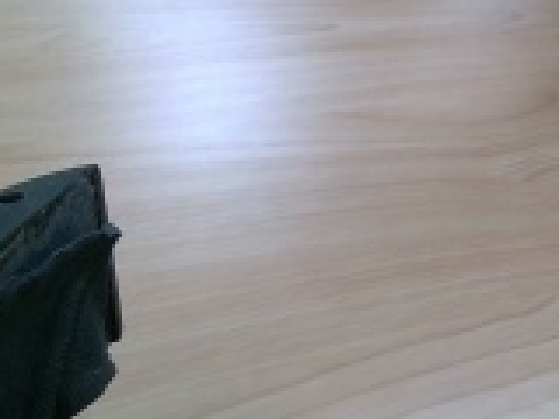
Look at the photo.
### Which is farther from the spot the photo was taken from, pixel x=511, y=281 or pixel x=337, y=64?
pixel x=337, y=64

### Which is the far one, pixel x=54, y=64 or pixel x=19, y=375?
pixel x=54, y=64

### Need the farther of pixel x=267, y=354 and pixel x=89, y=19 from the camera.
pixel x=89, y=19

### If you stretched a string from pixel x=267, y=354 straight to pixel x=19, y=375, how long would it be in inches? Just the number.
5

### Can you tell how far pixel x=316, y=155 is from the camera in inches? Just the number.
10

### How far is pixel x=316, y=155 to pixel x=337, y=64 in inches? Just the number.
2

